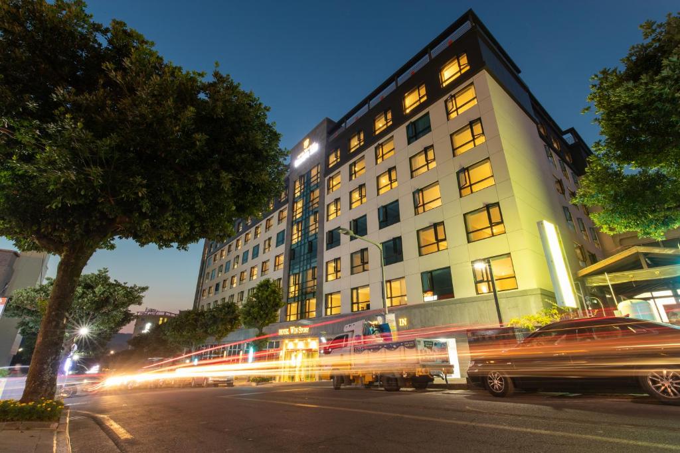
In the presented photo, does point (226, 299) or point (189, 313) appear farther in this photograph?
point (226, 299)

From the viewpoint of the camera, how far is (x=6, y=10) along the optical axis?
25.7 feet

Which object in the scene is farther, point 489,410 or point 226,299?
point 226,299

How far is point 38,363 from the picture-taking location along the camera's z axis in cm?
864

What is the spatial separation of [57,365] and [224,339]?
116 feet

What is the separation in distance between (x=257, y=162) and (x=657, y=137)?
45.9ft

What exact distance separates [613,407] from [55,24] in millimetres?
16029

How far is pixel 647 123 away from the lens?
35.2ft

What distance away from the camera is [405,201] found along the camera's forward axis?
75.3ft

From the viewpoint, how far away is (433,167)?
21.8 meters

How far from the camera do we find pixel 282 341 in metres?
30.8

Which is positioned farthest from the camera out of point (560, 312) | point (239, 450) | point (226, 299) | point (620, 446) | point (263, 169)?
point (226, 299)

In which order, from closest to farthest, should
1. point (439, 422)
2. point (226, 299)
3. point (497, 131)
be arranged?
point (439, 422)
point (497, 131)
point (226, 299)

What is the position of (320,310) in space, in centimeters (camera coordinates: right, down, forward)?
(-174, 750, 2750)

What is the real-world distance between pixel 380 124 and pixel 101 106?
75.2 ft

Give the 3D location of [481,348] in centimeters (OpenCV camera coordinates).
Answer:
(683, 589, 1491)

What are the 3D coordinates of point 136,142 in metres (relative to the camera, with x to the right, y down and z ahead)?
(-5.87, -2.41, 8.92)

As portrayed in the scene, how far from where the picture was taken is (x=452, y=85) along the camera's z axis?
22.4m

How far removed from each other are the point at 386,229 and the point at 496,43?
17.1 m

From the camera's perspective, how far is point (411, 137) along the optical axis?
24.5m

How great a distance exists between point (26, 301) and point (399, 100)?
3320cm

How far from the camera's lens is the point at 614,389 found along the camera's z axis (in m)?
6.19

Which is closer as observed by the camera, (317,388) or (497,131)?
(317,388)
